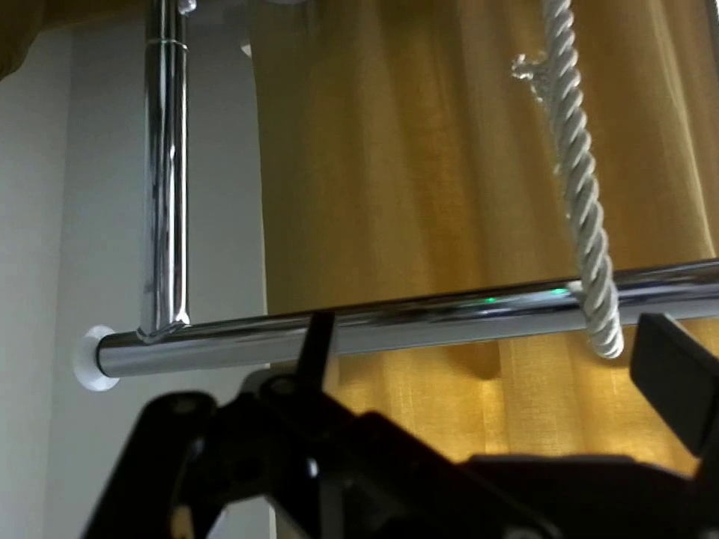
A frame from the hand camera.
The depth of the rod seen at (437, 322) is 26.1 centimeters.
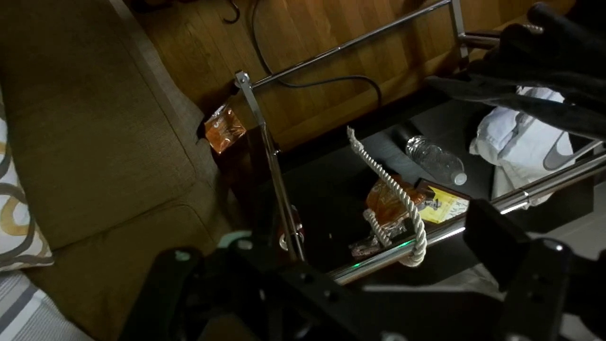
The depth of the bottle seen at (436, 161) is 74.9 centimeters.
